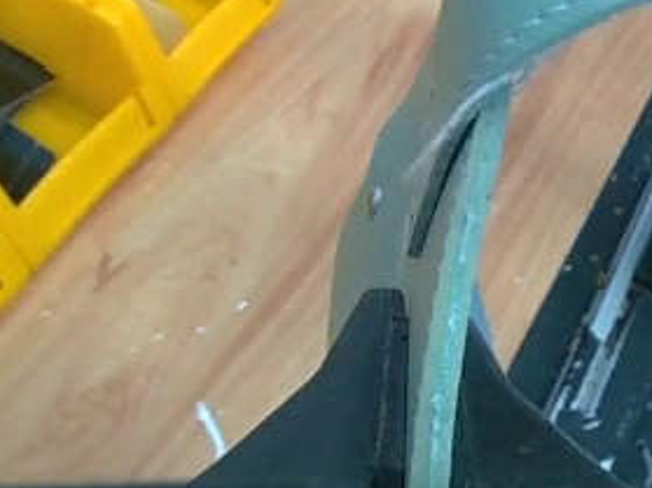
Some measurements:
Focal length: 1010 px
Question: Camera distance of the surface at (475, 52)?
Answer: 9.5cm

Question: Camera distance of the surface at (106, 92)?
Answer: 54.8cm

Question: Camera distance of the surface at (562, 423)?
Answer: 54.5cm

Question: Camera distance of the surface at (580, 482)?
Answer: 8.2cm

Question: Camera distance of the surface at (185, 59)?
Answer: 55.7cm

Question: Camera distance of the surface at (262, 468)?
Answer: 8.7cm

